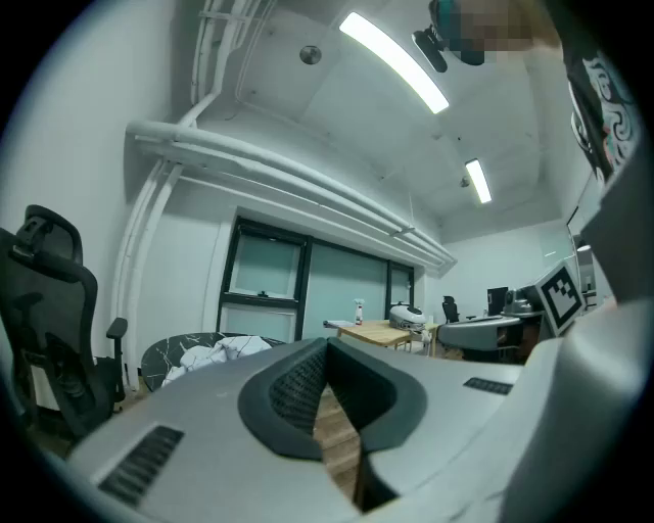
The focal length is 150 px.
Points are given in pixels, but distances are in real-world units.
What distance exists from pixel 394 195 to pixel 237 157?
2.56 meters

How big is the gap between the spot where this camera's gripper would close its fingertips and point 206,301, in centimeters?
141.6

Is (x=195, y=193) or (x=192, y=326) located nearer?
(x=192, y=326)

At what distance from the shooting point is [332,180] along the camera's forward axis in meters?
1.25

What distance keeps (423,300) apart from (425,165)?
2.58 metres

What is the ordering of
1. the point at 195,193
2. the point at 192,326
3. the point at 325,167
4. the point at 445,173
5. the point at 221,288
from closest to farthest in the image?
the point at 192,326 < the point at 195,193 < the point at 221,288 < the point at 325,167 < the point at 445,173

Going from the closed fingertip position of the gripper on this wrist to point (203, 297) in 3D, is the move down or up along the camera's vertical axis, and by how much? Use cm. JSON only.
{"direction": "down", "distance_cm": 27.2}

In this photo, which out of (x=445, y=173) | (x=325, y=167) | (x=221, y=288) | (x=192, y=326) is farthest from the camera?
(x=445, y=173)

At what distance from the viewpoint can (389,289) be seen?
2629 mm

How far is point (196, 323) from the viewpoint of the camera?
1006mm

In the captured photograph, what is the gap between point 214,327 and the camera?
43.76 inches

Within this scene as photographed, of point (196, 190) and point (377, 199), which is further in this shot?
point (377, 199)

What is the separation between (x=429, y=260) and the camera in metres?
3.14

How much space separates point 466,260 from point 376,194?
2.78 m

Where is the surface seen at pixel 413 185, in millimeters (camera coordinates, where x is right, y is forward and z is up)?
(1740, 2632, 1452)

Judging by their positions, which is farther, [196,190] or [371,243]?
[371,243]

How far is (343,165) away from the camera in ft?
6.56

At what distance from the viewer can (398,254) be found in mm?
2514

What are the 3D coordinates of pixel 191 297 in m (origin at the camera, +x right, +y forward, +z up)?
(-1.098, 1.018, -0.322)

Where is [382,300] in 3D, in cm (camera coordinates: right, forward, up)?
(101.9, 258.3, -74.5)

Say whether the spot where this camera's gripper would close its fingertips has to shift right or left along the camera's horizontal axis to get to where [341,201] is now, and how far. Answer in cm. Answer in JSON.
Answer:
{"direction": "right", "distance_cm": 16.4}

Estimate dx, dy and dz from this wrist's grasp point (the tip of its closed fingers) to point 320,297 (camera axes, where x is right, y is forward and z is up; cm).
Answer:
(-6.9, 185.3, -45.3)

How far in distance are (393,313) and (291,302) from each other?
1.18 meters

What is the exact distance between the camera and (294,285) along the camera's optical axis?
1.85m

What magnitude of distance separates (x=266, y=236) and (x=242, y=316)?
916 mm

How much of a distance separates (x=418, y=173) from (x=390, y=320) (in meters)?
2.52

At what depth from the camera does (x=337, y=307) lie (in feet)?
6.80
